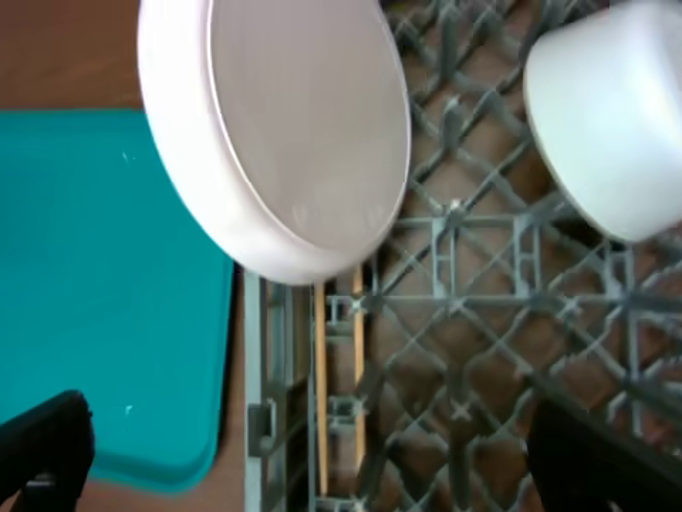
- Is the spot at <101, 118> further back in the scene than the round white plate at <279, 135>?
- yes
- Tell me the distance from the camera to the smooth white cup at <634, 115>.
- I'd estimate 0.197 m.
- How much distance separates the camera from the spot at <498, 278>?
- The depth is 0.316 m.
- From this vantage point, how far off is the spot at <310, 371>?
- It's roughly 0.329 m from the lens.
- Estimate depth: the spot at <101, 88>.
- About 0.402 m from the camera.
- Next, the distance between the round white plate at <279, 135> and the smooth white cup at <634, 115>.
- Approximately 0.148 m.
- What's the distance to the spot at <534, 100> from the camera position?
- 0.220 m, roughly.
